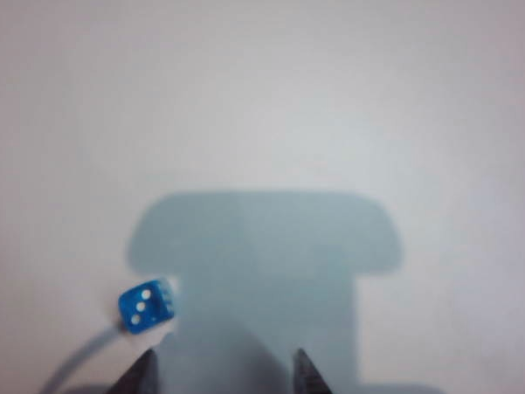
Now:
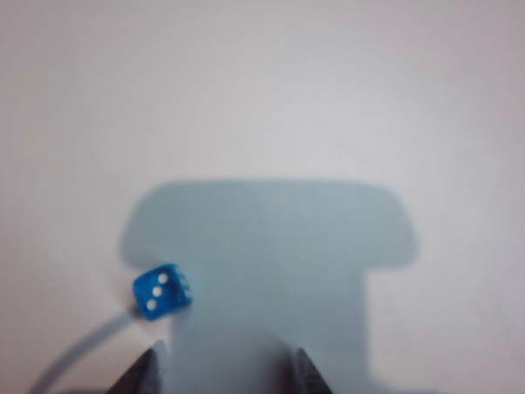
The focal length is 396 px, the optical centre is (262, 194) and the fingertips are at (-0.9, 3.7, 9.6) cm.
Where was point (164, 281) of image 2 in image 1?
[147, 297]
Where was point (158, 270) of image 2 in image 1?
[142, 286]
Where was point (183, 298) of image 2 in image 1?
[164, 312]
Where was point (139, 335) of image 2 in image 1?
[125, 349]
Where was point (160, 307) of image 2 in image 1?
[143, 321]
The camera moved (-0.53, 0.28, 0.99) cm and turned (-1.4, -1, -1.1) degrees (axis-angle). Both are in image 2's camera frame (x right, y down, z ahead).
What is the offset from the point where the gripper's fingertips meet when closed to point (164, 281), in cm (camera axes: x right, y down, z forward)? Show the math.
Same point in image 1: (147, 297)
Lens distortion: small
Without the rotation = (147, 297) rotated by (1.4, 1, 1.1) degrees = (153, 284)
Parallax in x = 153 - 164 = -11 px
Pixels from centre = 153 - 262 = -109 px
Depth = (focal length * move right - pixels from centre * move ahead) / parallax = (396 * (-0.53) - (-109) * 0.99) / (-11) = (-209.88 - (-107.91)) / (-11) = -101.97 / (-11) = 9.3 cm
Right of the camera = (x - centre x) * depth / focal length = (164 - 262) * 9.3 / 396 = -2.3 cm
Down from the camera = (y - centre y) * depth / focal length = (281 - 194) * 9.3 / 396 = 2.0 cm
Offset = (right, down, depth) - fingertips = (-2.3, 2.0, 9.3) - (-0.9, 3.7, 9.6) = (-1.4, -1.7, -0.3) cm
Between the fingers? maybe
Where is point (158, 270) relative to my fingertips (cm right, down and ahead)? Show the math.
Same point in image 1: (142, 286)
Lens distortion: small
Without the rotation = (142, 286) rotated by (1.4, 1, 1.1) degrees = (148, 273)
Parallax in x = 148 - 158 = -10 px
Pixels from centre = 148 - 262 = -114 px
Depth = (focal length * move right - pixels from centre * move ahead) / parallax = (396 * (-0.53) - (-114) * 0.99) / (-10) = (-209.88 - (-112.86)) / (-10) = -97.02 / (-10) = 9.7 cm
Right of the camera = (x - centre x) * depth / focal length = (158 - 262) * 9.7 / 396 = -2.5 cm
Down from the camera = (y - centre y) * depth / focal length = (270 - 194) * 9.7 / 396 = 1.9 cm
Offset = (right, down, depth) - fingertips = (-2.5, 1.9, 9.7) - (-0.9, 3.7, 9.6) = (-1.6, -1.8, 0.1) cm
Between the fingers? maybe
